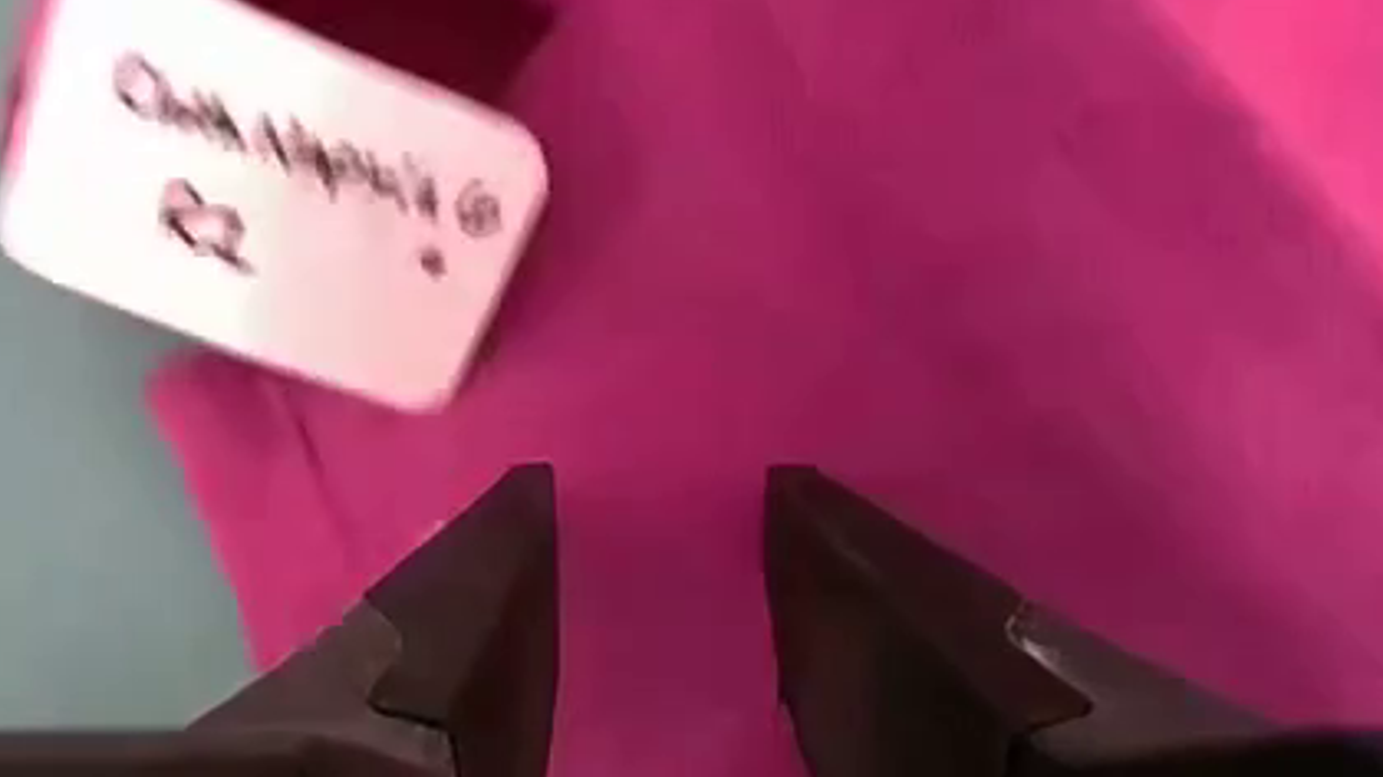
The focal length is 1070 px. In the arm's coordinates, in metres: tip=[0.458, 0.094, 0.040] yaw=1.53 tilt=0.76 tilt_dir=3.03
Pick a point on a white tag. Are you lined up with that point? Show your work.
White tag: pixel (314, 241)
Where the gripper would land if lowered straight down: (647, 543)
Offset right in the image ≈ -0.035 m
Offset up in the image ≈ 0.025 m
Image right, in the arm's axes = (cos(yaw), sin(yaw)) = (cos(1.53), sin(1.53)) = (0.041, 0.999)
Image up, in the arm's axes = (-sin(yaw), cos(yaw)) = (-0.999, 0.041)
Move = offset right × image right + offset up × image up = -0.035 × (0.041, 0.999) + 0.025 × (-0.999, 0.041) = (-0.026, -0.034) m
Goal = tip + move = (0.458, 0.094) + (-0.026, -0.034) = (0.432, 0.060) m
Length of the move = √((-0.026)² + (-0.034)²) = 0.043 m
Lined up (within 0.02 m)? 0.043 ≥ 0.02, so no
